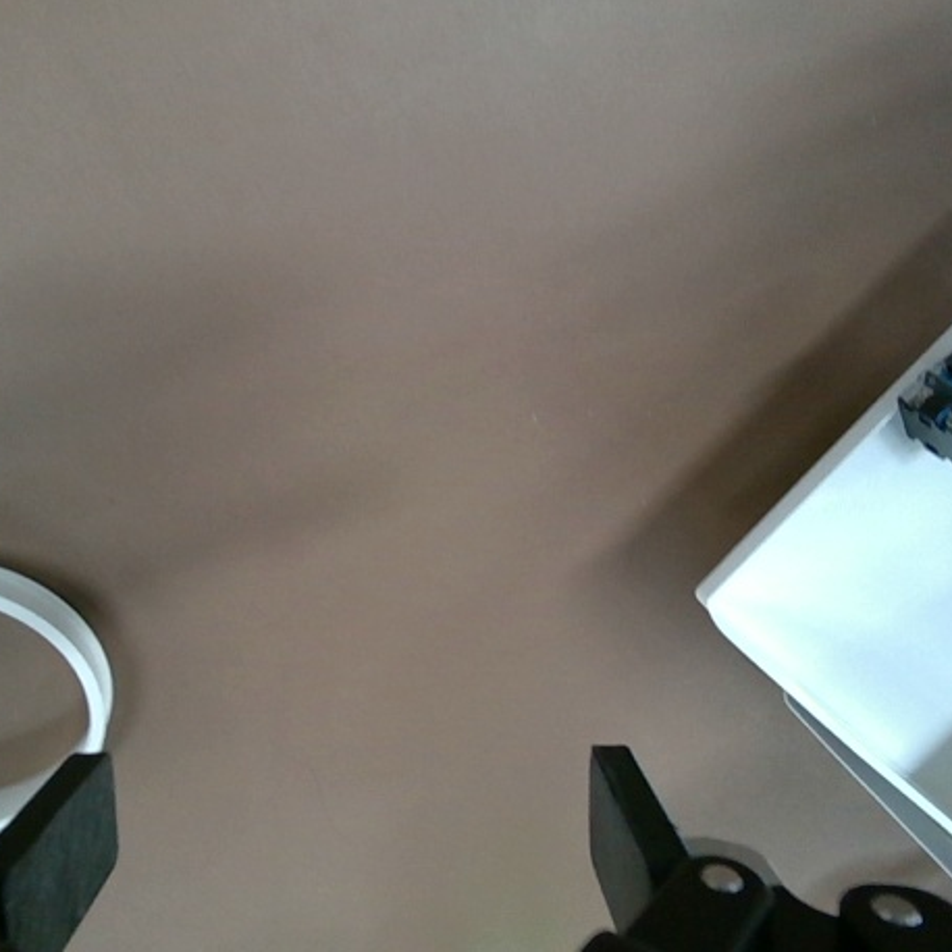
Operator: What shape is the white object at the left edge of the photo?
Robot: It is a round ring with an open middle, partly cut off by the edge of the photo.
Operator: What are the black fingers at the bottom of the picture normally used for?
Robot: Gripping and picking up objects
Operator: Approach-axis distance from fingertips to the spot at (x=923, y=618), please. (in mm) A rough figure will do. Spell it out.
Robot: two hundred fifty-nine millimetres
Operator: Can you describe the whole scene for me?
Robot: A plain brownish surface fills most of the view, with soft shadows across it. Part of a white ring shows at the left, and the corner of a white box-like container with a small dark item inside shows at the right. Two black gripper fingers reach in from the bottom.
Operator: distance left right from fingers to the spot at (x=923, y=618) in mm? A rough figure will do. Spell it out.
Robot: right two hundred eighty-five millimetres
